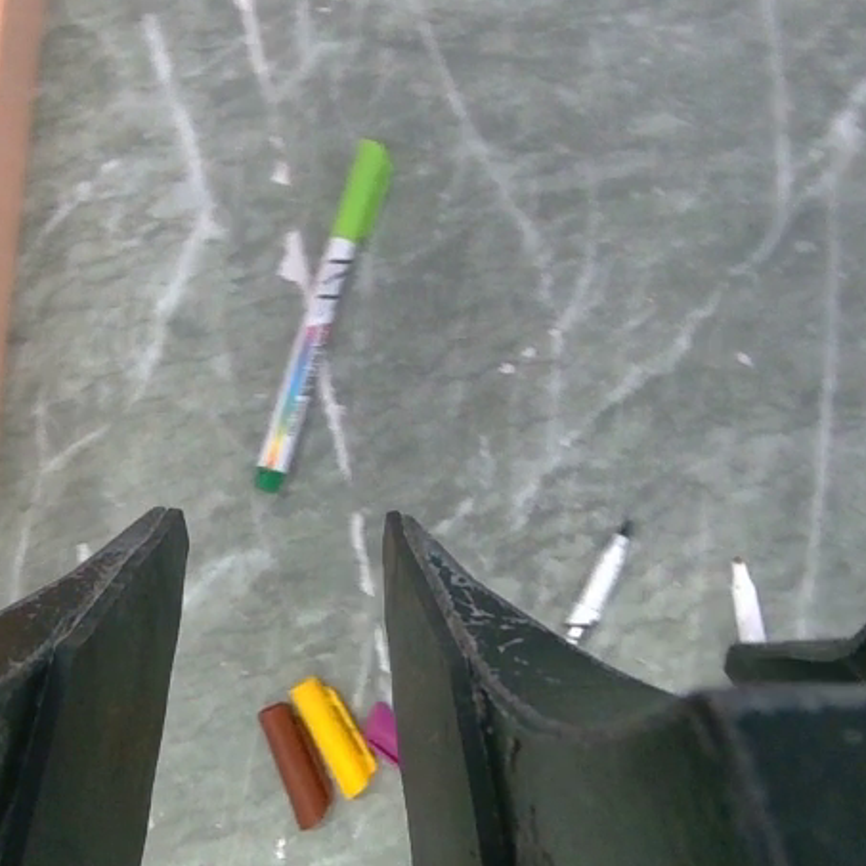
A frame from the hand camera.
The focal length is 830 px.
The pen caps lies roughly 162 mm from the fingertips.
